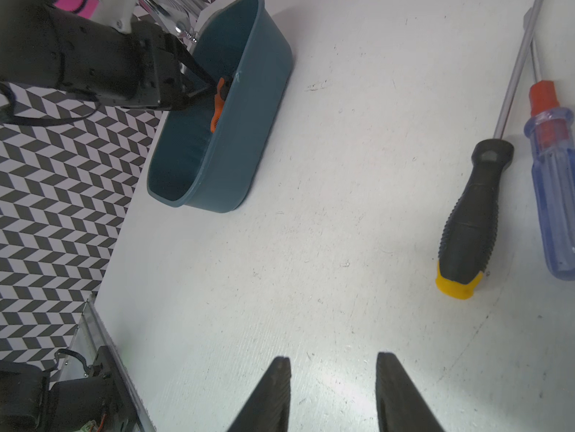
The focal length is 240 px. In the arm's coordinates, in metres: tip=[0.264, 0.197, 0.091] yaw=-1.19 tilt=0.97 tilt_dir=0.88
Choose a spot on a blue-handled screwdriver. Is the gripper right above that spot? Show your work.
Blue-handled screwdriver: pixel (563, 206)
Where the gripper would land: (395, 345)
Error right in the image ≈ 0.091 m
Error up in the image ≈ 0.063 m
Image right, in the arm's axes = (cos(yaw), sin(yaw)) = (cos(-1.19), sin(-1.19)) = (0.372, -0.928)
Image up, in the arm's axes = (-sin(yaw), cos(yaw)) = (0.928, 0.372)
Move = error right × image right + error up × image up = 0.091 × (0.372, -0.928) + 0.063 × (0.928, 0.372) = (0.092, -0.061) m
Goal = tip + move = (0.264, 0.197) + (0.092, -0.061) = (0.356, 0.136) m
Length of the move = √(0.092² + (-0.061)²) = 0.110 m
Lined up (within 0.02 m)? 0.110 ≥ 0.02, so no
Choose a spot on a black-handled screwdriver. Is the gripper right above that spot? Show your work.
Black-handled screwdriver: pixel (467, 217)
Where the gripper would land: (395, 345)
Error right in the image ≈ 0.053 m
Error up in the image ≈ 0.064 m
Image right, in the arm's axes = (cos(yaw), sin(yaw)) = (cos(-1.19), sin(-1.19)) = (0.372, -0.928)
Image up, in the arm's axes = (-sin(yaw), cos(yaw)) = (0.928, 0.372)
Move = error right × image right + error up × image up = 0.053 × (0.372, -0.928) + 0.064 × (0.928, 0.372) = (0.079, -0.025) m
Goal = tip + move = (0.264, 0.197) + (0.079, -0.025) = (0.343, 0.172) m
Length of the move = √(0.079² + (-0.025)²) = 0.083 m
Lined up (within 0.02 m)? 0.083 ≥ 0.02, so no
